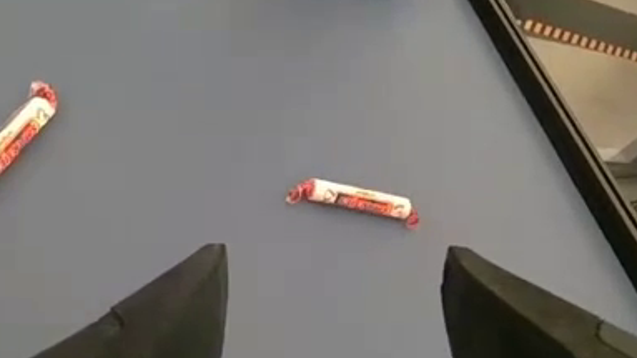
Input: What's the camera-distance offset of pixel (429, 54) beyond pixel (478, 295) in cm?
Output: Roughly 35.6 cm farther from the camera.
Input: Is pixel (596, 222) less than 30 cm from the camera? (Y/N)
Output: N.
Input: Where along the depth axis is pixel (629, 169), counting from the camera in cm?
Output: 216.6 cm.
Input: Is pixel (14, 207) farther from the camera than pixel (328, 95)? (Y/N)
Output: N.
